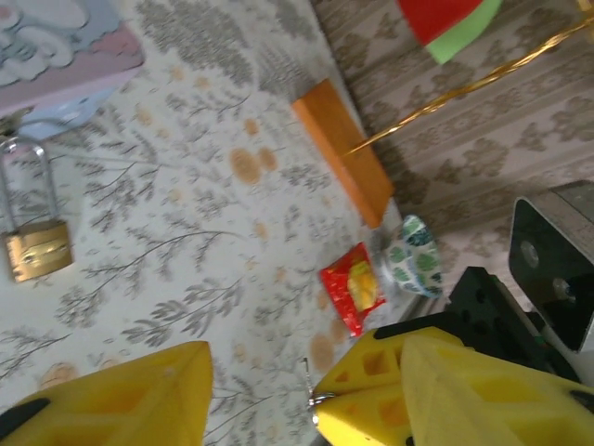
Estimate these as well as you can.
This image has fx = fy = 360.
From where the picture was taken, the point at [83, 393] is about 67 mm away.
In the real scene, the point at [459, 229] and the point at [168, 137] are separated by 535 mm, point to point.
The point at [443, 270] and the point at [550, 273] differ in depth, and the closer of them is the point at [550, 273].
Looking through the camera, the point at [125, 137] is about 269 mm away.
